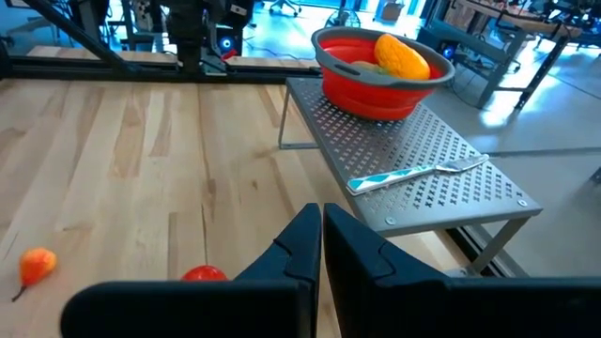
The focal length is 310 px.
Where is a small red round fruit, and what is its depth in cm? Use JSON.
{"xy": [205, 272], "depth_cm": 31.7}
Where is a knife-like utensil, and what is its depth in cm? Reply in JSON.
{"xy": [362, 184], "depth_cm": 30.0}
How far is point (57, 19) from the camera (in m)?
0.559
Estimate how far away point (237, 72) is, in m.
0.778
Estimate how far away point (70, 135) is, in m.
0.508
